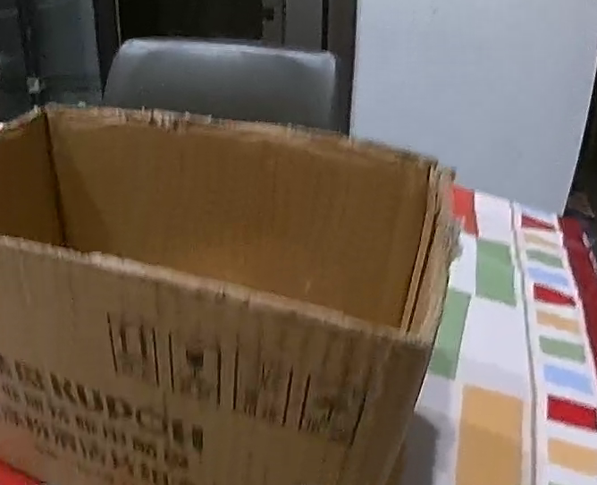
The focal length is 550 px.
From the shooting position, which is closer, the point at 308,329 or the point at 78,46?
the point at 308,329

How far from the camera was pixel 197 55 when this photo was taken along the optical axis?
79.7 cm

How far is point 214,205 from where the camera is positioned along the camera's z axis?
1.002 ft

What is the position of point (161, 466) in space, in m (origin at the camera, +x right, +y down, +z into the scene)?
(-0.051, 0.085, 0.194)

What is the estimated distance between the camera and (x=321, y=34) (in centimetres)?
144.4

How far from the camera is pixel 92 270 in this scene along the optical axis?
154 millimetres

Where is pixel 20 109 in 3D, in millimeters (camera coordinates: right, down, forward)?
(-991, -534, 1828)

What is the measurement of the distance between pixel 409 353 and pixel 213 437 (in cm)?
7.6

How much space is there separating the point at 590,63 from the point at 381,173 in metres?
1.203

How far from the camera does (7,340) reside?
186 millimetres

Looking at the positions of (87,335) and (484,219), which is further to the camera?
(484,219)

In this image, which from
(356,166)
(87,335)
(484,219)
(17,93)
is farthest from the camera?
(17,93)

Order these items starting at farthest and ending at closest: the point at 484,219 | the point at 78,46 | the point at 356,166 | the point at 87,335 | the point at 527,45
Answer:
the point at 78,46
the point at 527,45
the point at 484,219
the point at 356,166
the point at 87,335

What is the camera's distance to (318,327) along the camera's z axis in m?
0.141

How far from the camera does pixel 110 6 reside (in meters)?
1.525

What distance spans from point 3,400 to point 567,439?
33.0 centimetres

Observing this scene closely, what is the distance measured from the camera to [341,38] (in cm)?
132.7

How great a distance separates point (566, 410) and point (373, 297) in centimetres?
16.8

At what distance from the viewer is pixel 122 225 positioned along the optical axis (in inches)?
12.96

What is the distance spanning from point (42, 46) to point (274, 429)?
190.8 cm

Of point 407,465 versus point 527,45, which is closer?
point 407,465

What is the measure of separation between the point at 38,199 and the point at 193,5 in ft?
11.280

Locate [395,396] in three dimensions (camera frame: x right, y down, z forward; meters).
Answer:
(0.028, 0.041, 0.146)
